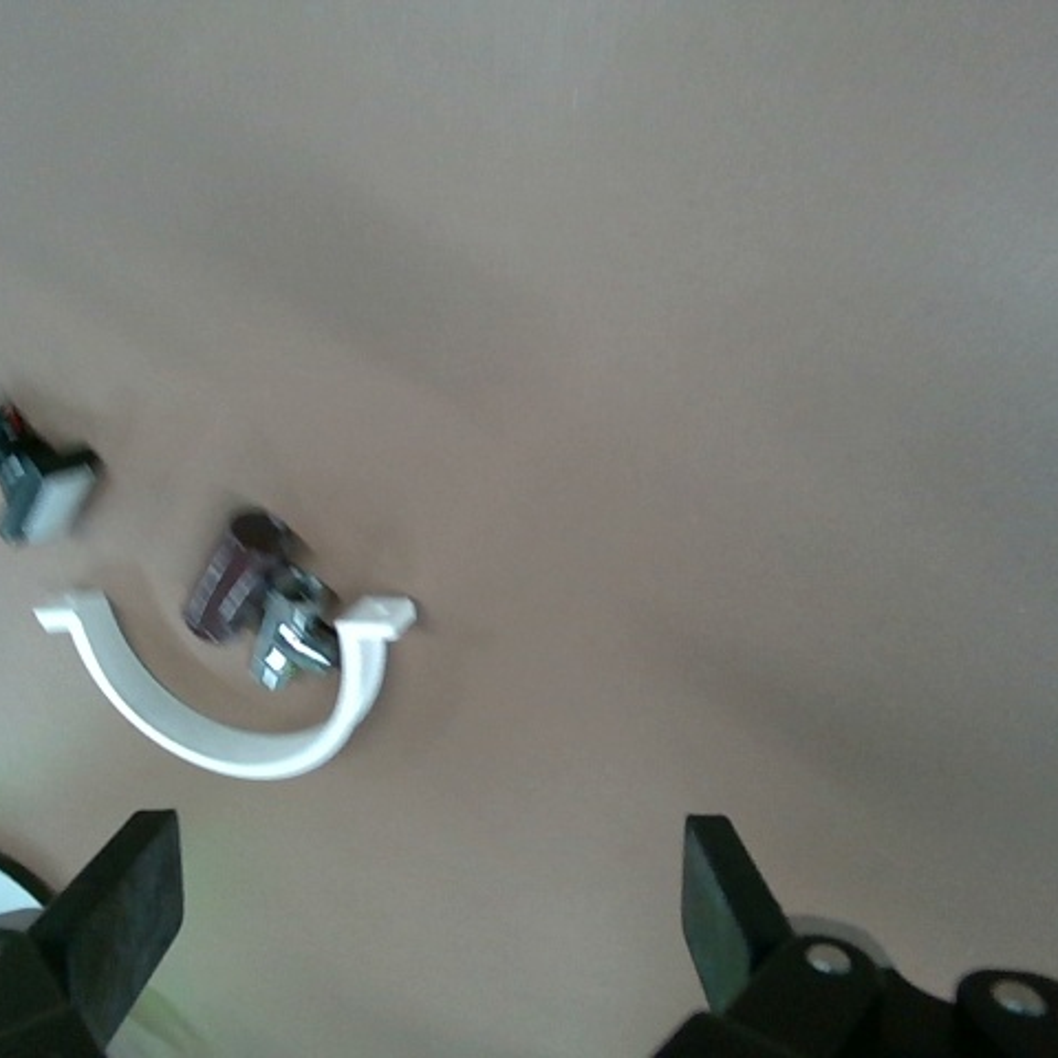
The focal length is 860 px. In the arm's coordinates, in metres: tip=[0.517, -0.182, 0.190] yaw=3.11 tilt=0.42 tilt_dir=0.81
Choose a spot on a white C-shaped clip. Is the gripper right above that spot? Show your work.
White C-shaped clip: at (245, 754)
Going straight down, the gripper lands at: (595, 512)
Offset right in the image ~ -0.173 m
Offset up in the image ~ -0.145 m
Image right, in the arm's axes = (cos(yaw), sin(yaw)) = (cos(3.11), sin(3.11)) = (-1.000, 0.032)
Image up, in the arm's axes = (-sin(yaw), cos(yaw)) = (-0.032, -1.000)
Move = offset right * image right + offset up * image up = -0.173 * (-1.000, 0.032) + (-0.145) * (-0.032, -1.000) = (0.178, 0.139) m
Goal = tip + move = (0.517, -0.182) + (0.178, 0.139) = (0.695, -0.043) m
Distance to move = sqrt(0.178**2 + 0.139**2) = 0.226 m
Lined up (within 0.02 m)? 0.226 >= 0.02, so no
